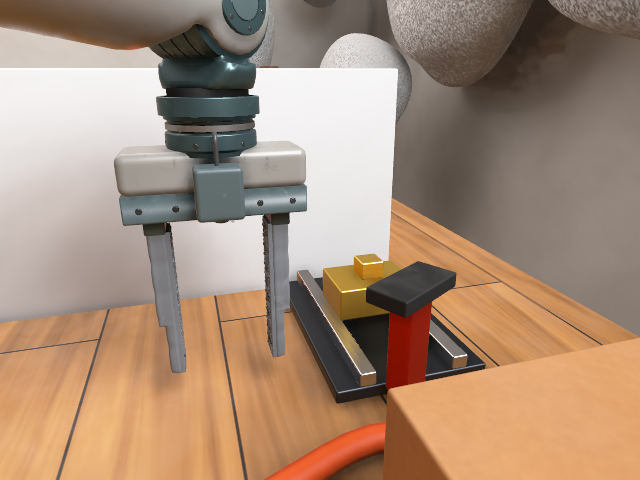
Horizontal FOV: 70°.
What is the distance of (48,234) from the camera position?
48.0 centimetres

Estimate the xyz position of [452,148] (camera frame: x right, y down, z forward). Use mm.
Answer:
(619, -428, 2123)

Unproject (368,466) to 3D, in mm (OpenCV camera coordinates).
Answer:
(33, 155, 311)

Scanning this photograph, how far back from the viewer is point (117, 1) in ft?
0.72

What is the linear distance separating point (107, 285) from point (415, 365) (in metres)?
0.36

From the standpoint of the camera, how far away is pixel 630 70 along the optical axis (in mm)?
1251

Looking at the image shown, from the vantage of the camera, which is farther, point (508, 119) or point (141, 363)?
point (508, 119)

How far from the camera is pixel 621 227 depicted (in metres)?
1.32

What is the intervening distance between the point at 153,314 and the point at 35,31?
350 millimetres

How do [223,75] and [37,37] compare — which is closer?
[223,75]

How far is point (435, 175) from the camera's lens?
229.3cm

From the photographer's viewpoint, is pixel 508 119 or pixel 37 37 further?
pixel 37 37

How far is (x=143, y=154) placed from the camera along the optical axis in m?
0.30

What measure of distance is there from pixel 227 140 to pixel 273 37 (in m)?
2.21

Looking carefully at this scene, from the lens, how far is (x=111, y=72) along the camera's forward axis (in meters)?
0.45

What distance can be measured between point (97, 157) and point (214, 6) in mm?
273

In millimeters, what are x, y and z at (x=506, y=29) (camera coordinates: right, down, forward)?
(545, -615, 1327)

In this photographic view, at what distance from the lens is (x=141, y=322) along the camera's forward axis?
0.49 meters

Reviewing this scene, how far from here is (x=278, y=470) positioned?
1.010 feet

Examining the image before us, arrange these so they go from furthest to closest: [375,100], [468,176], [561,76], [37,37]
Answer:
1. [37,37]
2. [468,176]
3. [561,76]
4. [375,100]

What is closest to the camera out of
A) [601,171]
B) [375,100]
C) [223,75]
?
[223,75]

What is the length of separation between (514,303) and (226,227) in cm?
34.9

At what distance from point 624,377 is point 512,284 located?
1.261ft
